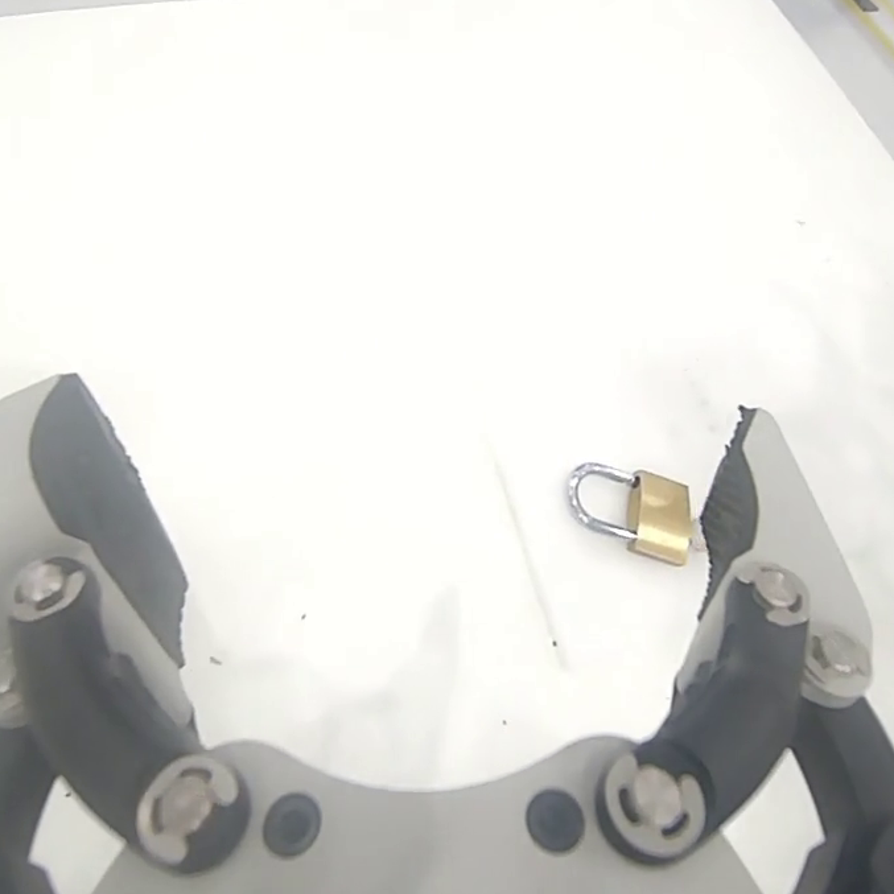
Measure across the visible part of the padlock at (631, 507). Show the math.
Physical size: about 4.1 cm
Edge pixels: (621, 538), (644, 470)
Apparent size = sqrt((644 - 621)^2 + (538 - 470)^2) = 72 px
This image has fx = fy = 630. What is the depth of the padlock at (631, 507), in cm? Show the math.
Distance from the camera = focal length * physical size / apparent size = 630 * 4.1 / 72 = 35.9 cm
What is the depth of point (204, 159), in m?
0.33
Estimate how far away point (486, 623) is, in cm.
29.3
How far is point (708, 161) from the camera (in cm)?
51.2
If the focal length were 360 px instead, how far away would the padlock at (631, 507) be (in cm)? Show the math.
Distance from the camera = focal length * physical size / apparent size = 360 * 4.1 / 72 = 20.5 cm
